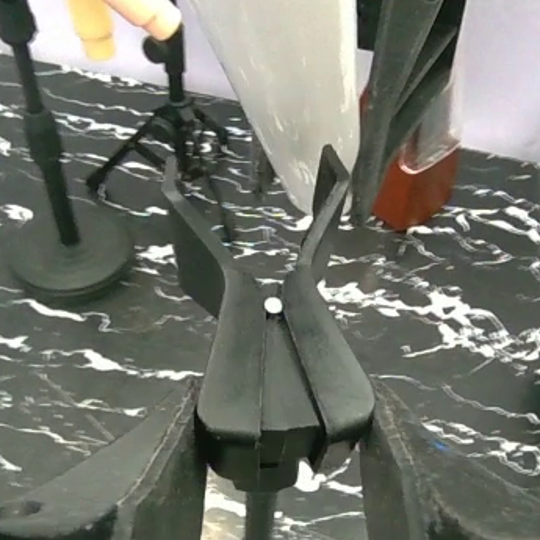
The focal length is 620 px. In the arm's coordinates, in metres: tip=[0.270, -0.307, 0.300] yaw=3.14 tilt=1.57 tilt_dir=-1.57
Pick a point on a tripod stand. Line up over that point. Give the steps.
Tripod stand: at (177, 124)
Going straight down, the gripper lands at: (286, 392)
Offset right in the picture ~ -0.086 m
Offset up in the picture ~ 0.395 m
Picture right, in the arm's axes = (cos(yaw), sin(yaw)) = (cos(3.14), sin(3.14)) = (-1.000, 0.002)
Picture up, in the arm's axes = (-sin(yaw), cos(yaw)) = (-0.002, -1.000)
Move = offset right * picture right + offset up * picture up = -0.086 * (-1.000, 0.002) + 0.395 * (-0.002, -1.000) = (0.085, -0.395) m
New position = tip + move = (0.270, -0.307) + (0.085, -0.395) = (0.355, -0.702) m
Length of the move = sqrt(0.085**2 + (-0.395)**2) = 0.404 m
Lined up before the move (within 0.02 m)? 0.404 >= 0.02, so no
